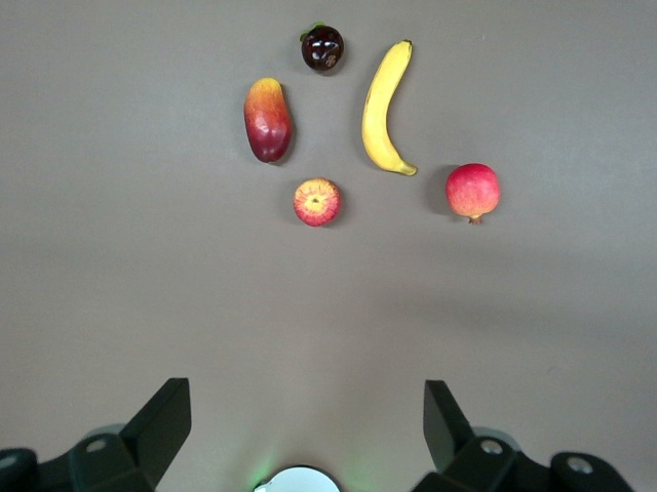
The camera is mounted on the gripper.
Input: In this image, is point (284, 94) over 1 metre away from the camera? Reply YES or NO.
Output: NO
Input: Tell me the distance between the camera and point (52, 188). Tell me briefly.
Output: Approximately 0.675 metres.
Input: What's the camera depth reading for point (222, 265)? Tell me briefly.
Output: 0.677 metres.
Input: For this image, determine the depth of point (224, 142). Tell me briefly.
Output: Roughly 0.639 metres.
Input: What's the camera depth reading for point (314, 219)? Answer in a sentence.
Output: The camera is 0.586 metres from point (314, 219).
